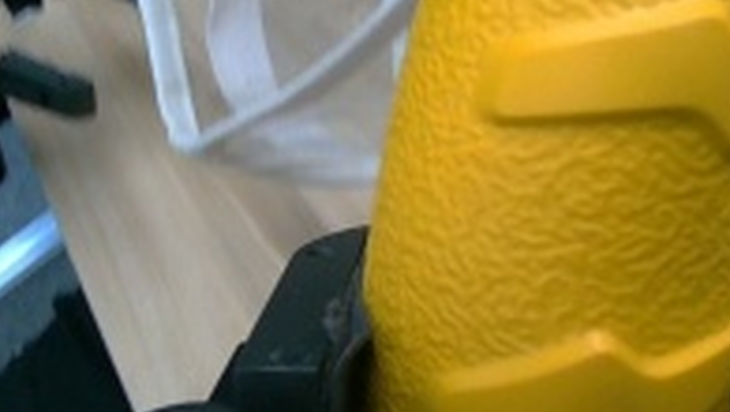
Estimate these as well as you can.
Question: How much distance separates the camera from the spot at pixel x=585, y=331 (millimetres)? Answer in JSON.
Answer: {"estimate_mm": 63}

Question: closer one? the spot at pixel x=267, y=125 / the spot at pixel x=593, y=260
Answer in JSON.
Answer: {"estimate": "spot at pixel x=593, y=260"}

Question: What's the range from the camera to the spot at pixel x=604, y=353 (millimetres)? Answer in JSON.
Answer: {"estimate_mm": 62}

